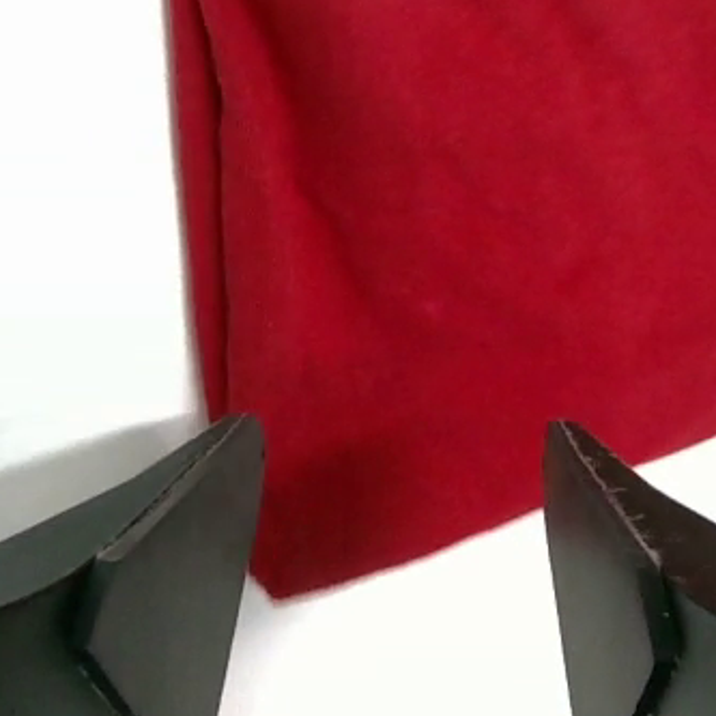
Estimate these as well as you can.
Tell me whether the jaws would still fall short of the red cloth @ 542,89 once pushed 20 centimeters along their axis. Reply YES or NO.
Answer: NO
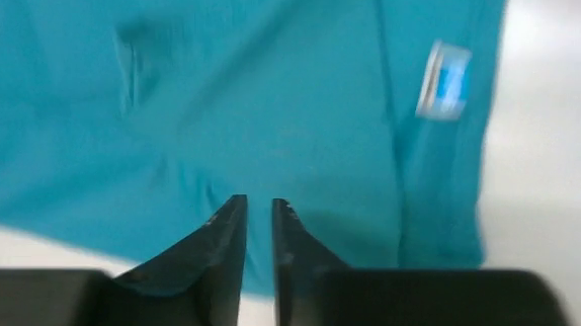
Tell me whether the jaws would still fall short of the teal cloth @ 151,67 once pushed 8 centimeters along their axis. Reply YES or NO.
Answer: YES
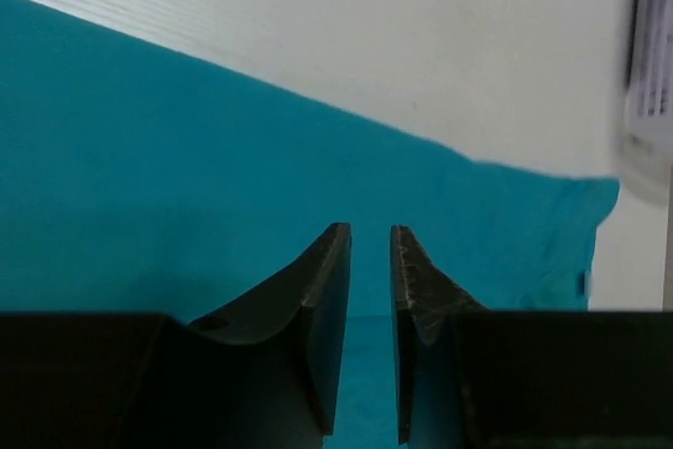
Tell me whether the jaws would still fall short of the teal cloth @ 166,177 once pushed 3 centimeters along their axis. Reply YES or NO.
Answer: YES
